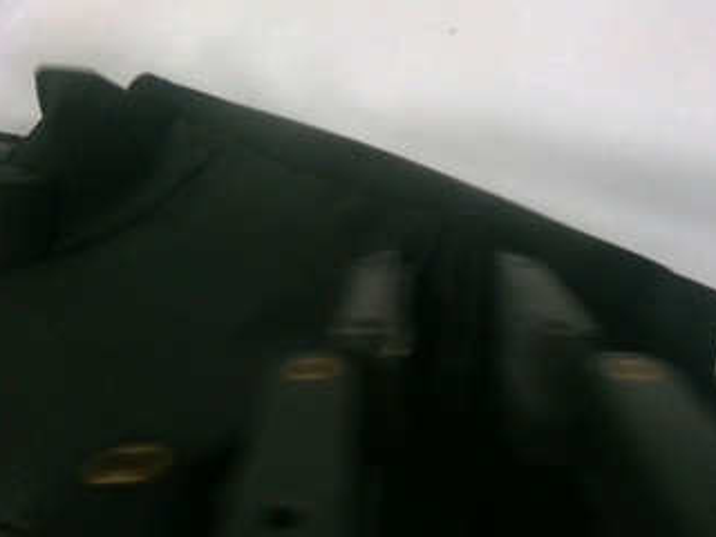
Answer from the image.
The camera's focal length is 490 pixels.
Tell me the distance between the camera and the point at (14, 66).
24.1 cm
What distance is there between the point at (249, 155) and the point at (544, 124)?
9.3 cm
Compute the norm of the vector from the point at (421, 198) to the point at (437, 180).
0.7 cm
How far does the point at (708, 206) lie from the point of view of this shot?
10.7 cm
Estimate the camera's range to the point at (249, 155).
16.2 cm
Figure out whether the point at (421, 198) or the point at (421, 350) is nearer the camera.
The point at (421, 350)
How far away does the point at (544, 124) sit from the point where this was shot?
13.0 cm
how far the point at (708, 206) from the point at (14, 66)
28.9 cm
